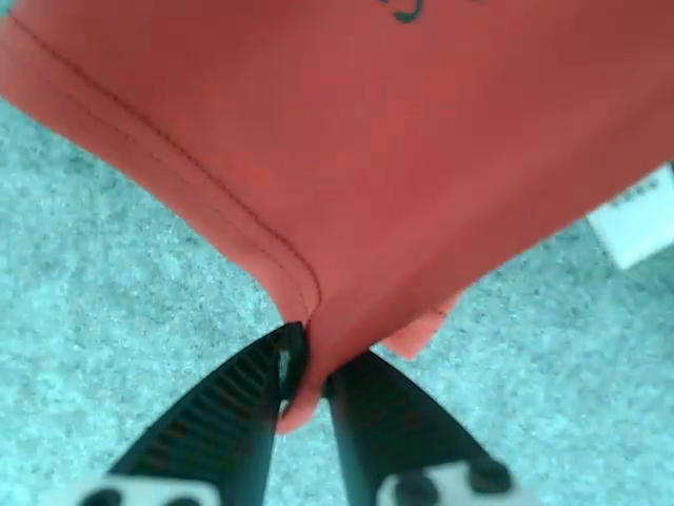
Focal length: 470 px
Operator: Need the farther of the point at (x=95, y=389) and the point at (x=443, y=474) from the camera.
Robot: point at (x=95, y=389)
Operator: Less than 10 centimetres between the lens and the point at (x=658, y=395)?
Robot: No
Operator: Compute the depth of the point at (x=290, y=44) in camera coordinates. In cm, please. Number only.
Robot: 12.2
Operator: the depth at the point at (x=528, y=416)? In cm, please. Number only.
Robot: 18.9
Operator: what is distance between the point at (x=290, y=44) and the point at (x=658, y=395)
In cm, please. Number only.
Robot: 18.9
